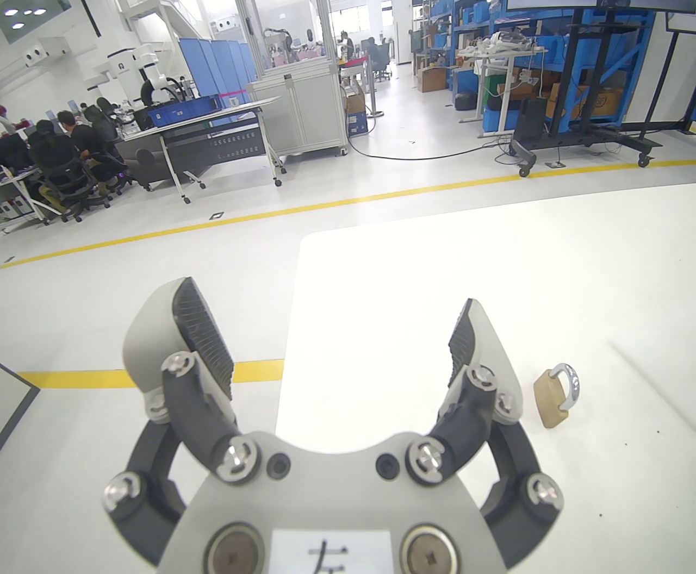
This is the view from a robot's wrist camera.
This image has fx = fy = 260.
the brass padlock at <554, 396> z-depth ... 24 centimeters
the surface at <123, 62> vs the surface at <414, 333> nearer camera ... The surface at <414, 333>
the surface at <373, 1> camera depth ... 531 centimeters
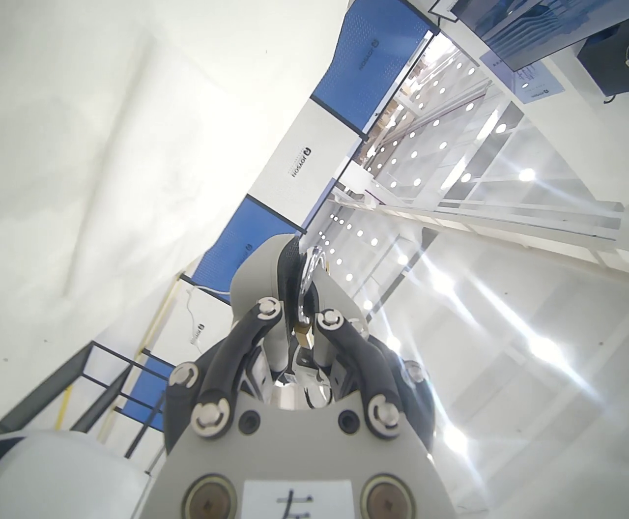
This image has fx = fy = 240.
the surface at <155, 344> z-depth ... 396 centimeters
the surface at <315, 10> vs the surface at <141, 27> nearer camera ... The surface at <141, 27>
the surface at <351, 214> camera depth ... 1095 centimeters
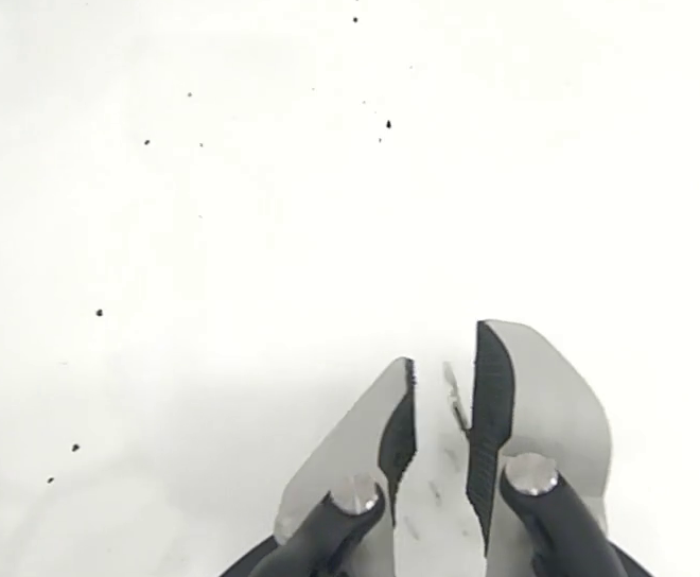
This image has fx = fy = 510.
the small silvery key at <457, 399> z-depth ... 15 centimeters
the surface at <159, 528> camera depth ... 15 centimeters
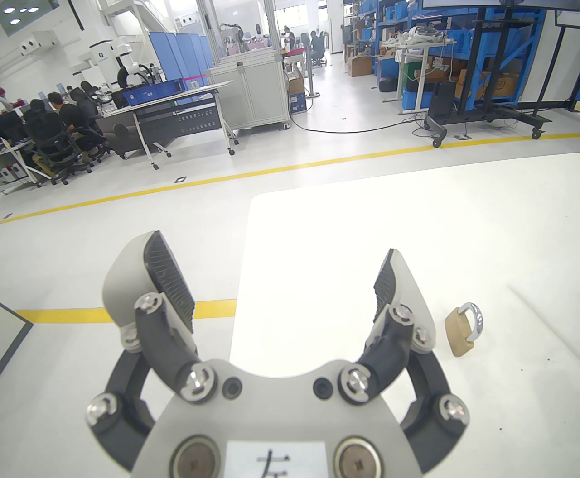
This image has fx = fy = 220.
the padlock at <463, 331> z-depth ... 24 centimeters
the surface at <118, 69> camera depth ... 283 centimeters
